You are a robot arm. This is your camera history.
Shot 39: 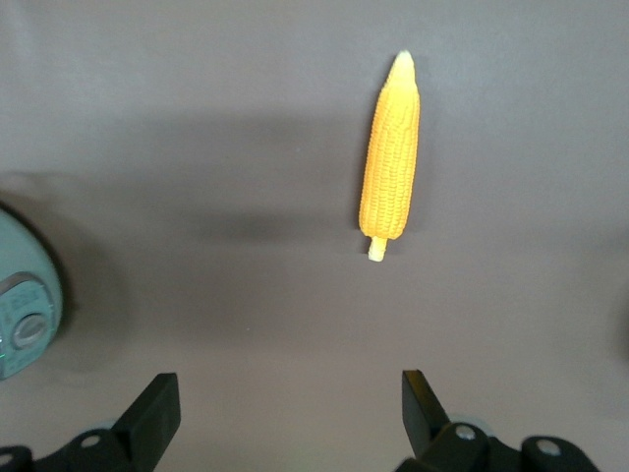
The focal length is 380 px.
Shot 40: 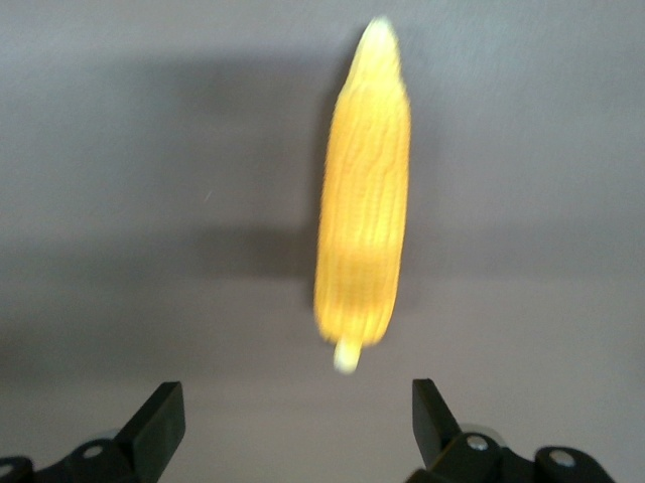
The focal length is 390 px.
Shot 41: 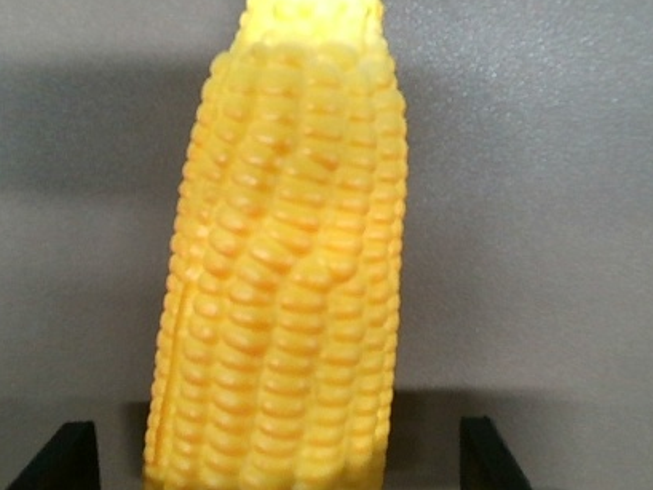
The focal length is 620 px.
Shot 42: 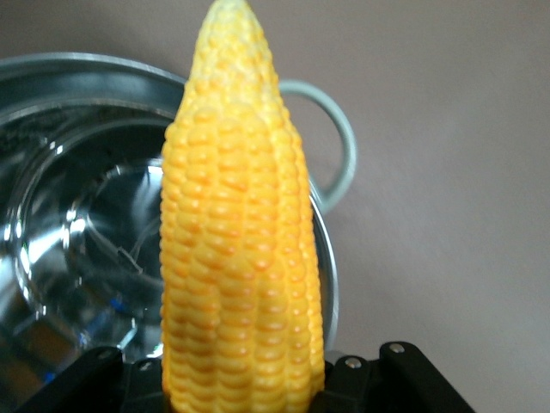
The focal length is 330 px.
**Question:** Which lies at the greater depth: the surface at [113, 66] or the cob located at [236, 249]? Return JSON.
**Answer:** {"value": "surface at [113, 66]"}

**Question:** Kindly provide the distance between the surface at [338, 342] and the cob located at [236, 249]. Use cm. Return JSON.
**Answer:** {"value_cm": 27.8}

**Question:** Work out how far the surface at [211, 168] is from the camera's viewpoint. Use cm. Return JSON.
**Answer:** {"value_cm": 8.3}

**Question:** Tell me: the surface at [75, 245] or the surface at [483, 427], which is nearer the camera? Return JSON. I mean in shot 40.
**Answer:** {"value": "surface at [75, 245]"}

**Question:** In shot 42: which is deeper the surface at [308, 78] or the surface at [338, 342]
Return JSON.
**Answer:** {"value": "surface at [338, 342]"}

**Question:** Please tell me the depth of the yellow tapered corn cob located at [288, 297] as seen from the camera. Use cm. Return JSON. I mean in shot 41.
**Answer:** {"value_cm": 11.1}

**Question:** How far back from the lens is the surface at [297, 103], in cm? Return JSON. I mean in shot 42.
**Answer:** {"value_cm": 27.6}

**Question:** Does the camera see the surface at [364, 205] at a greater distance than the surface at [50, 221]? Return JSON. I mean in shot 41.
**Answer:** {"value": false}

